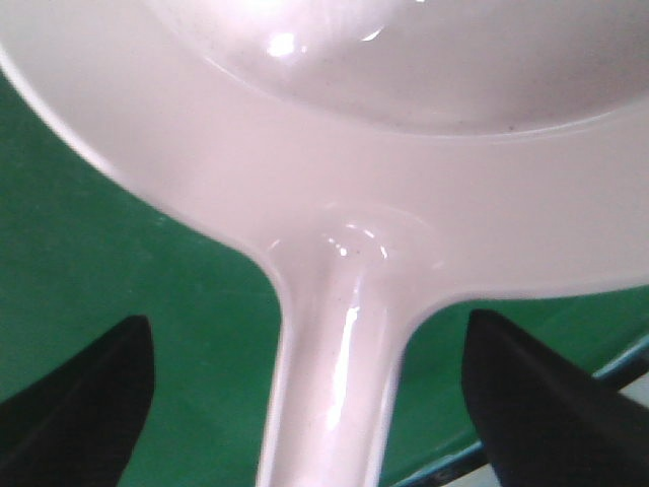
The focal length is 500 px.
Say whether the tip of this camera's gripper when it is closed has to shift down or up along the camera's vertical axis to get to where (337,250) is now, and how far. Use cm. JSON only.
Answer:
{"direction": "up", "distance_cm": 2.3}

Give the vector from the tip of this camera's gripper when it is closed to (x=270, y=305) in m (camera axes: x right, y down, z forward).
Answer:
(-0.017, 0.006, 0.090)

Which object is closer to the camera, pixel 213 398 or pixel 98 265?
pixel 98 265

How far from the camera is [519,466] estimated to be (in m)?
0.093

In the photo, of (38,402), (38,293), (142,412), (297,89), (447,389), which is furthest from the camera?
(38,293)

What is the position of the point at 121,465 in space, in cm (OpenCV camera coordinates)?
(-3.6, 4.7, 9.7)

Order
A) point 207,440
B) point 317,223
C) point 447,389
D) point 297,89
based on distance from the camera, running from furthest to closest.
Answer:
point 207,440, point 447,389, point 297,89, point 317,223

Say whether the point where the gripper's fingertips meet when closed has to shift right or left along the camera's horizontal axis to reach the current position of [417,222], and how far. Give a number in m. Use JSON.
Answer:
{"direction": "right", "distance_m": 0.026}

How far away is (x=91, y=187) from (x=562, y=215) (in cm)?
16.6

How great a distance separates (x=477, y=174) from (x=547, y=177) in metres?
0.017

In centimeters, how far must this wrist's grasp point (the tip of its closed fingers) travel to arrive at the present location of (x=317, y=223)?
3.1

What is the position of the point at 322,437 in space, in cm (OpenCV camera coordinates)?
(0.3, 4.7, 10.8)

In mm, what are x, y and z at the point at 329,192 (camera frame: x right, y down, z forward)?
(5, -8, 136)

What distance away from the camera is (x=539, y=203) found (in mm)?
119

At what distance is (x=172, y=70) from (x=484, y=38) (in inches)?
3.58

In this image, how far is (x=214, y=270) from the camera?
8.14 inches

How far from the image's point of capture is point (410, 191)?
131 mm

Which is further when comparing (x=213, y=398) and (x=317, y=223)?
(x=213, y=398)

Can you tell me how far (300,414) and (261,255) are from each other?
1.47 inches

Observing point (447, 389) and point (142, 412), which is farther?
point (447, 389)

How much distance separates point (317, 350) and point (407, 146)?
0.237 ft

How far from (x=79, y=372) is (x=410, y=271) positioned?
2.77 inches

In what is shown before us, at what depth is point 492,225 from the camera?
118 mm

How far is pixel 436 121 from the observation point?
0.155 meters

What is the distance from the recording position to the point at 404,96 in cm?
15.5

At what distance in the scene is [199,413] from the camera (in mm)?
251

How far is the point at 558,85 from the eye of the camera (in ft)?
0.483
